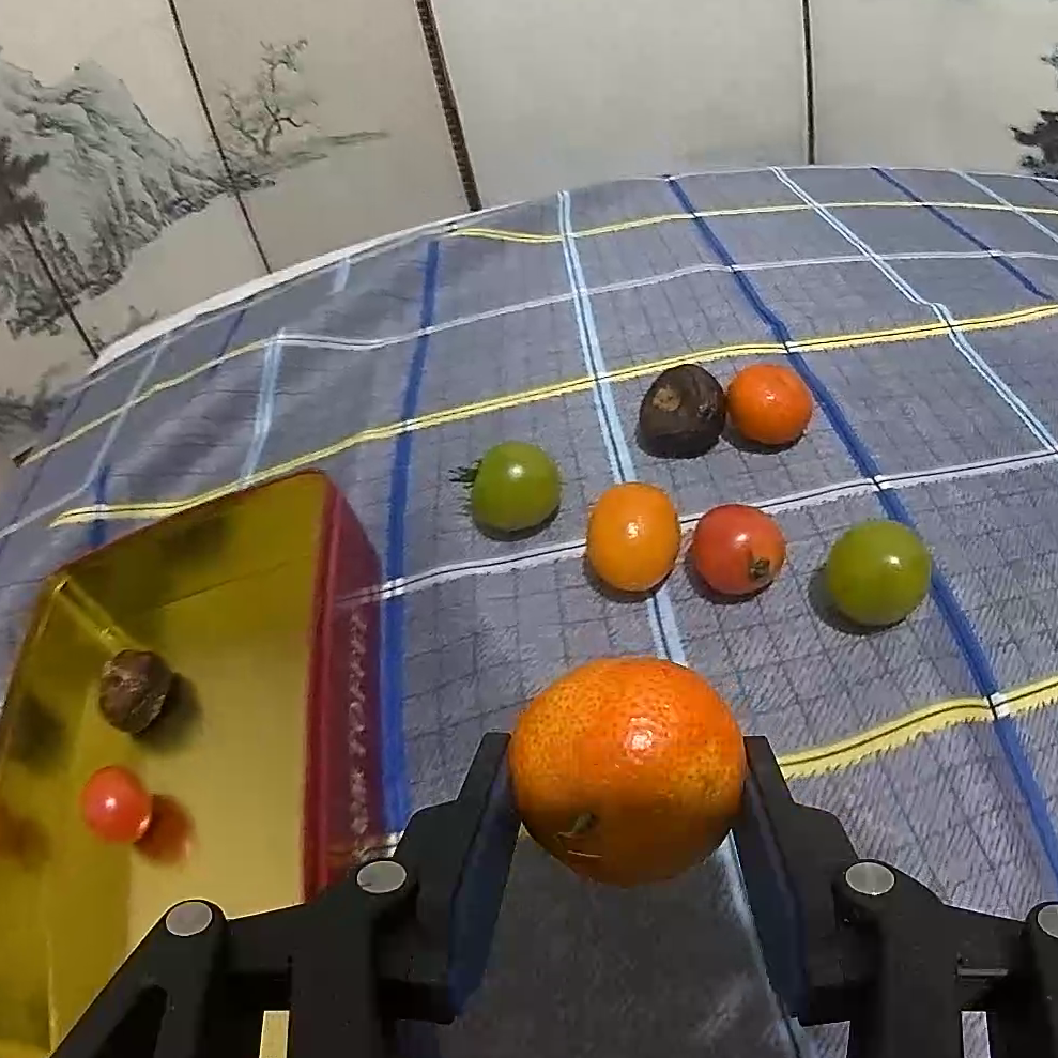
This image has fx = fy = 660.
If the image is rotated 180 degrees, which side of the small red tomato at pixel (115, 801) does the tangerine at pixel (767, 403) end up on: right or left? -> left
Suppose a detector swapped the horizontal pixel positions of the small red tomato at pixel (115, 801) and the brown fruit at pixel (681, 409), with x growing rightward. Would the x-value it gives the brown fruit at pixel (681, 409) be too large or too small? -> too small
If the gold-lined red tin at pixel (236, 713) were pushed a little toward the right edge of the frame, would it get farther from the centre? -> no
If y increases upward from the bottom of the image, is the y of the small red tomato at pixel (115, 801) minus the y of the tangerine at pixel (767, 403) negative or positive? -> negative
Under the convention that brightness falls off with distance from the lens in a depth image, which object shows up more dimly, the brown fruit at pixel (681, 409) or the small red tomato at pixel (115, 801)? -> the brown fruit
